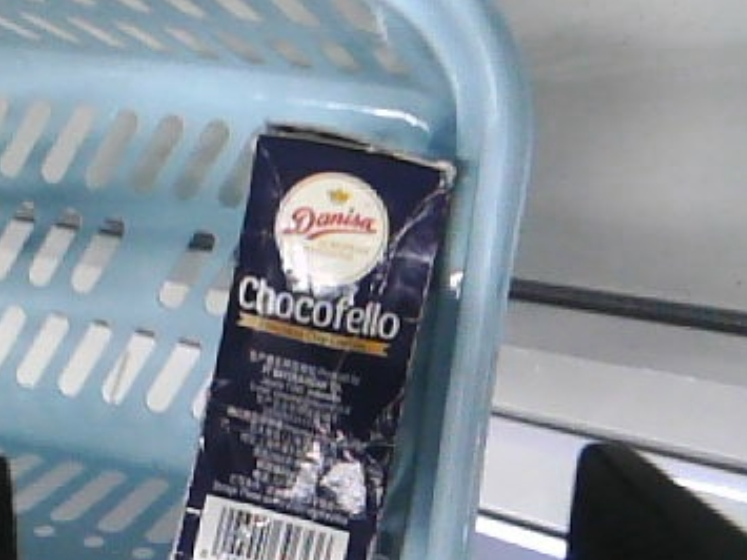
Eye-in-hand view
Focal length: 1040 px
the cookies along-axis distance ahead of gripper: 0.082 m
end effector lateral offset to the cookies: right by 0.007 m
